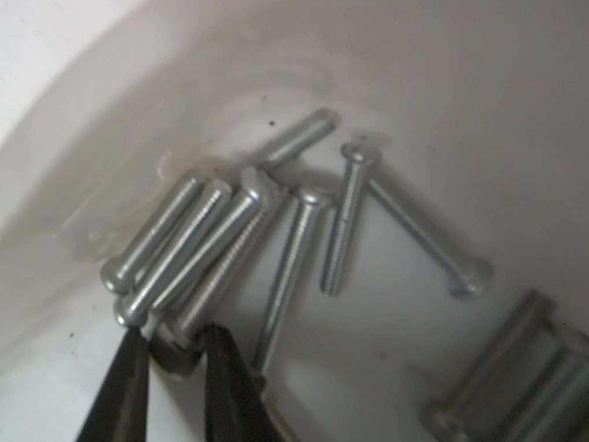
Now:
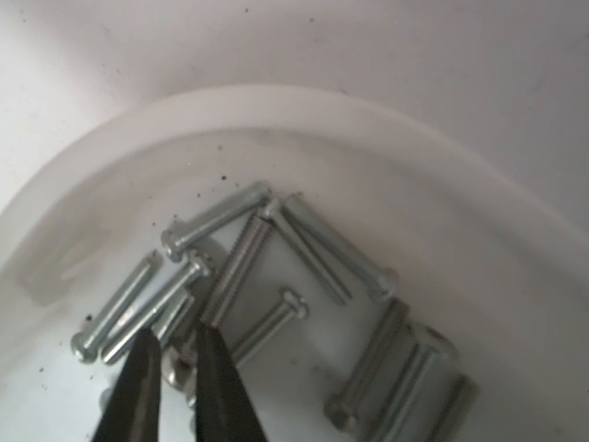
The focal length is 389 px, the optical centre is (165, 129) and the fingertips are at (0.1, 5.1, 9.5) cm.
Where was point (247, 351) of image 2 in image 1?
[321, 336]
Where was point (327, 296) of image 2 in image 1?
[431, 276]
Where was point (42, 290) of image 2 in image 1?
[79, 240]
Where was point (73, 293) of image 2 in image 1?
[116, 247]
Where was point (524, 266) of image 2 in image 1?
out of view
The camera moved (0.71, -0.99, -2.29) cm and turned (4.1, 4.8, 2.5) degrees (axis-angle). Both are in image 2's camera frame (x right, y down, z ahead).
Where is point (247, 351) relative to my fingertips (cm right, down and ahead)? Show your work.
Same point in image 1: (321, 336)
Lens distortion: small
With the camera's turn undone = (321, 336) rotated by (-4.1, -4.8, -2.5) degrees = (299, 359)
Shift in x = 299 − 247 = 52 px
Pixels from centre = 299 − 165 = 134 px
Depth = (focal length × move right − pixels from centre × move ahead) ÷ shift = (389 × 0.71 − 134 × (-2.29)) ÷ 52 = (276.19 − (-306.86)) ÷ 52 = 583.05 ÷ 52 = 11.2 cm
Right of the camera ≈ 2.4 cm
Down from the camera ≈ 5.9 cm
Offset = (right, down, depth) − fingertips = (2.4, 5.9, 11.2) − (0.1, 5.1, 9.5) = (2.3, 0.8, 1.7) cm
Between the fingers? maybe
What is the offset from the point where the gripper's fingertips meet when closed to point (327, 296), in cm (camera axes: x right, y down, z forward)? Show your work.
Same point in image 1: (431, 276)
Lens distortion: small
With the camera's turn undone = (431, 276) rotated by (-4.1, -4.8, -2.5) degrees = (399, 289)
Shift in x = 399 − 327 = 72 px
Pixels from centre = 399 − 165 = 234 px
Depth = (focal length × move right − pixels from centre × move ahead) ÷ shift = (389 × 0.71 − 234 × (-2.29)) ÷ 72 = (276.19 − (-535.86)) ÷ 72 = 812.05 ÷ 72 = 11.3 cm
Right of the camera ≈ 4.7 cm
Down from the camera ≈ 4.5 cm
Offset = (right, down, depth) − fingertips = (4.7, 4.5, 11.3) − (0.1, 5.1, 9.5) = (4.6, -0.6, 1.8) cm
Between the fingers? no
